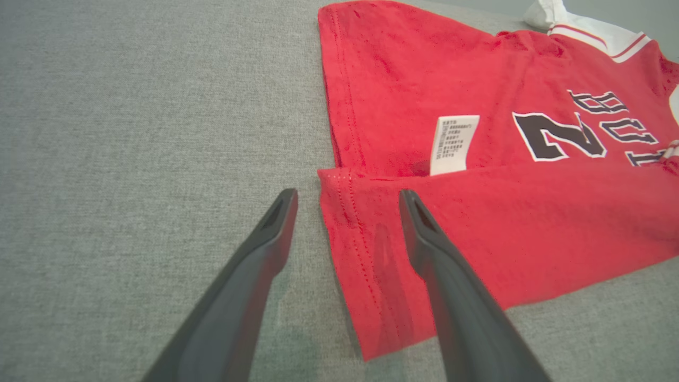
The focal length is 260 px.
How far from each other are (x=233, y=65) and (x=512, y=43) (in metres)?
0.242

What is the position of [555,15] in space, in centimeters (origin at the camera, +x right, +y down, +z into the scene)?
(23.3, -18.5, 26.3)

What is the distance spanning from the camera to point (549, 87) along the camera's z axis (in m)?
0.215

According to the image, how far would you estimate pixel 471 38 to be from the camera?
21.9 cm

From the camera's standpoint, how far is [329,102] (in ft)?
0.549

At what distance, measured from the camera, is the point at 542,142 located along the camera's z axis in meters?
0.183

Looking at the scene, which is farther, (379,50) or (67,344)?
(379,50)

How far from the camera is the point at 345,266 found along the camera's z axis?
0.408 ft

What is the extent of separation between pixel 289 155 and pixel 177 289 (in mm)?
84

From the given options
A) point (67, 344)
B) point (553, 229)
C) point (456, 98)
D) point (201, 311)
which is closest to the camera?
point (201, 311)

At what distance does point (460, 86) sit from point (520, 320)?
0.160 m

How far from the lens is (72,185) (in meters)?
0.123

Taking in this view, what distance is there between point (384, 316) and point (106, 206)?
0.465 ft

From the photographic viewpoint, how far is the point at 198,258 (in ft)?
0.387

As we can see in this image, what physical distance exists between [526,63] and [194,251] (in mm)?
283

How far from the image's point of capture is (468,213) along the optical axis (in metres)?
0.147

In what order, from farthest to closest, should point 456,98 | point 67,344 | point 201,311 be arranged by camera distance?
1. point 456,98
2. point 67,344
3. point 201,311

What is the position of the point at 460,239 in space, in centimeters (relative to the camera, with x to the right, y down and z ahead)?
(6.6, 2.8, 14.0)

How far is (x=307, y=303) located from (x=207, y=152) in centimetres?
9.5

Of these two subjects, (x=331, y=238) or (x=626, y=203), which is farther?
(x=626, y=203)

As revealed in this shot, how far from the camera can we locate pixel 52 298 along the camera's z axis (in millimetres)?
103

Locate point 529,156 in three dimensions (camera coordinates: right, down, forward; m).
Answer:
(0.131, -0.021, 0.175)

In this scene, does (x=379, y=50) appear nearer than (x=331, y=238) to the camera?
No
